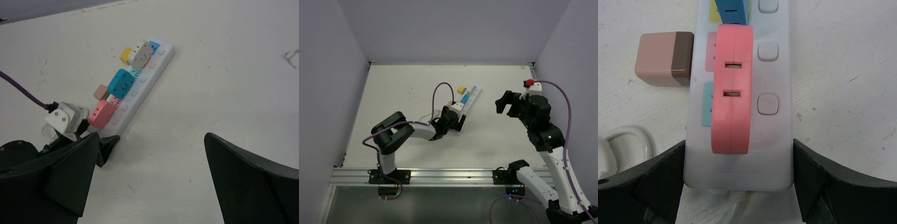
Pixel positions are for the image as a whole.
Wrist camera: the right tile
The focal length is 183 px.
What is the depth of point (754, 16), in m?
0.144
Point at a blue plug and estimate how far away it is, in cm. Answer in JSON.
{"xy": [733, 12], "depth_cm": 11.9}
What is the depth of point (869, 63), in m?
0.169
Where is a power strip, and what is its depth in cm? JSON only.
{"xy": [778, 140], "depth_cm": 12.5}
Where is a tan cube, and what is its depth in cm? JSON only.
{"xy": [663, 58], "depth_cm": 14.3}
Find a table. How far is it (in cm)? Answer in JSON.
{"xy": [841, 70], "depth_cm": 16.8}
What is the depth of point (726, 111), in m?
0.092
